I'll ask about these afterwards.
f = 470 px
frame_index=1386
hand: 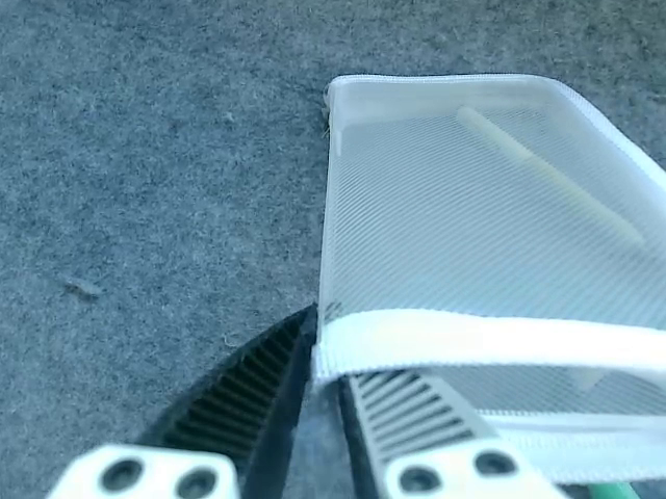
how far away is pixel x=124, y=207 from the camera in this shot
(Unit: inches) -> 11.2 inches
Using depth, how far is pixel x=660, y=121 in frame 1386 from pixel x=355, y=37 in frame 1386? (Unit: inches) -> 6.9 inches
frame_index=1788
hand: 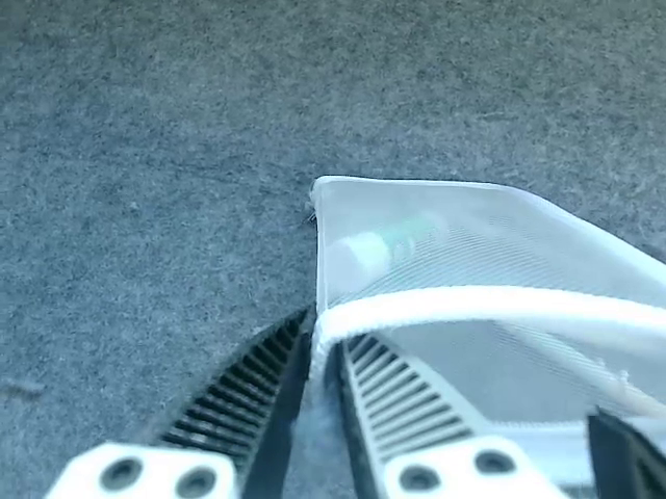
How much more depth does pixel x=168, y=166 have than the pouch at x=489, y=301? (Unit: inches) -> 8.4 inches
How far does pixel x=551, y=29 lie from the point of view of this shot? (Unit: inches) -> 12.5 inches
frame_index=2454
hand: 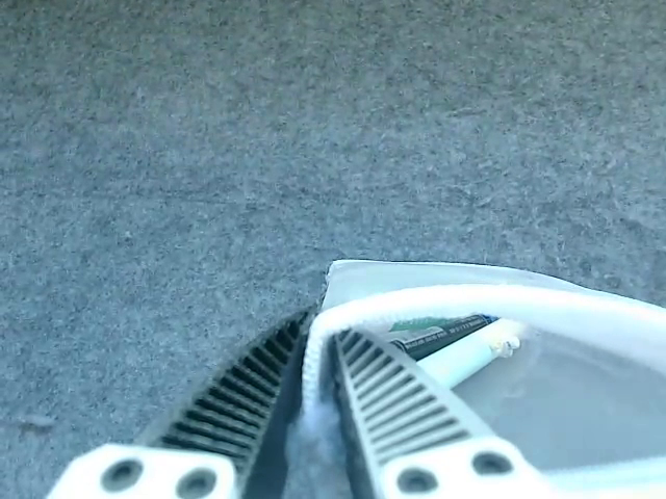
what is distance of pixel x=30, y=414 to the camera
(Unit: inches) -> 12.1 inches
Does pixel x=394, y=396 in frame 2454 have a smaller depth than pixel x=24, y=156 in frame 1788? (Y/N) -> Y
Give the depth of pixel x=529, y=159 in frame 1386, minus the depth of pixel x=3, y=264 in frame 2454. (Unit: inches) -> -3.4 inches
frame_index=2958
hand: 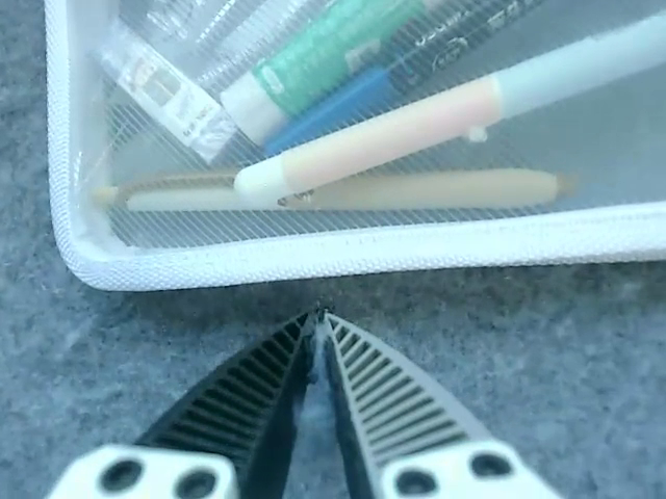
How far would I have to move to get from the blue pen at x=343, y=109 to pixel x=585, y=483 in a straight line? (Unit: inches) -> 4.7 inches
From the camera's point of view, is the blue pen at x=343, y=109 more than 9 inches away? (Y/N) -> N
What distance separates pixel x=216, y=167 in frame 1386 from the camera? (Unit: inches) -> 11.0 inches
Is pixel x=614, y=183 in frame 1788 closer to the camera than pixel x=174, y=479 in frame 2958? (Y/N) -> N
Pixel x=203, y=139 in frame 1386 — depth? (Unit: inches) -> 11.2 inches
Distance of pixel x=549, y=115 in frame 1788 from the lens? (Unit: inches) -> 12.0 inches
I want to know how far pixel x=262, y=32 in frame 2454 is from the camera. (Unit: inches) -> 13.8 inches
